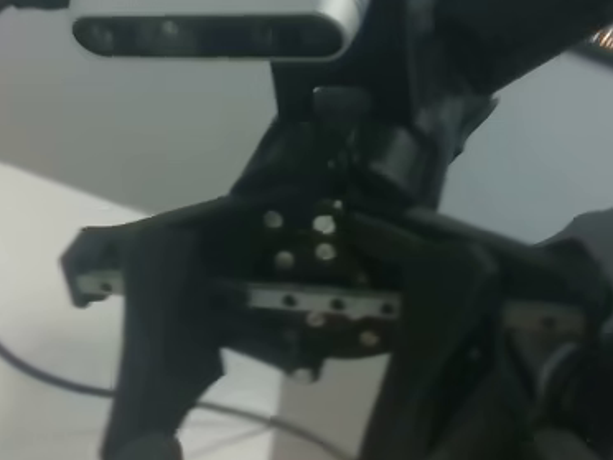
Estimate how far the point at <592, 139> lies from the point at <503, 173> in the physical scene.
[a] 0.12 m [b] 0.93 m [c] 0.47 m [d] 0.24 m

[a] 0.12 m

Find which of the point at <503, 173> and the point at <63, 455> lies farther from the camera.
[a] the point at <63, 455> [b] the point at <503, 173>

[b] the point at <503, 173>

how far between the point at <76, 103> and the point at <63, 455>
[a] 1.94 m [b] 0.87 m [c] 2.89 m [d] 1.30 m

[b] 0.87 m

The point at <76, 103> is less than 0.9 m from camera, true?
[a] Yes [b] No

[b] No

need distance the point at <552, 104> to the point at <206, 122>
[a] 0.23 m [b] 0.12 m [c] 0.44 m [d] 0.83 m

[c] 0.44 m

How far is the point at <592, 139> from me, looking through this camera?
[a] 1.28 m [b] 3.47 m [c] 2.11 m [d] 5.70 m

[a] 1.28 m

